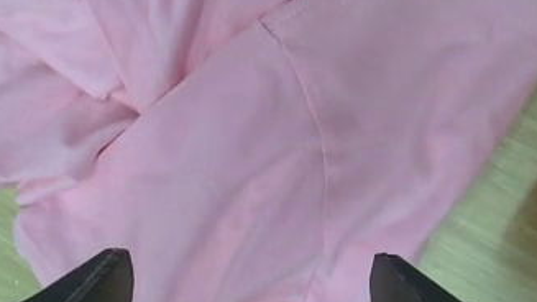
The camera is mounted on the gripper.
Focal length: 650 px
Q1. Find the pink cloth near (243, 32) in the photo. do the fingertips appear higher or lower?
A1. In the photo, the fingertips appear lower than the pink cloth near (243, 32).

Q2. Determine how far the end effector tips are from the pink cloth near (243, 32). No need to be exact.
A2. My estimate: 17 centimetres.

